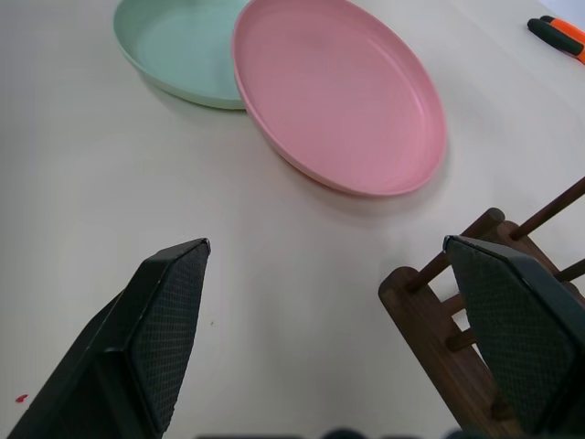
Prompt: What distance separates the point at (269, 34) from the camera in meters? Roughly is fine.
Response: 0.29 m from the camera.

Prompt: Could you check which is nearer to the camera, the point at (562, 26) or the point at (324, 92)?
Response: Going with the point at (324, 92).

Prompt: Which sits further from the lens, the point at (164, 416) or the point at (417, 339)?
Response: It's the point at (417, 339).

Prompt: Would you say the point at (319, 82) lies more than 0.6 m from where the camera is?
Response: no

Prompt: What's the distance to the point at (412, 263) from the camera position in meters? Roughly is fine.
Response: Approximately 0.25 m.

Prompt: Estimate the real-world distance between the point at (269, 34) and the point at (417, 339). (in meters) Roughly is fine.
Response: roughly 0.25 m

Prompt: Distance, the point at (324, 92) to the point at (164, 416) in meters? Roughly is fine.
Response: The distance is about 0.28 m.

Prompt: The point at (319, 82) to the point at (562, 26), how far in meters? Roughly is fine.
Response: My estimate is 0.39 m.

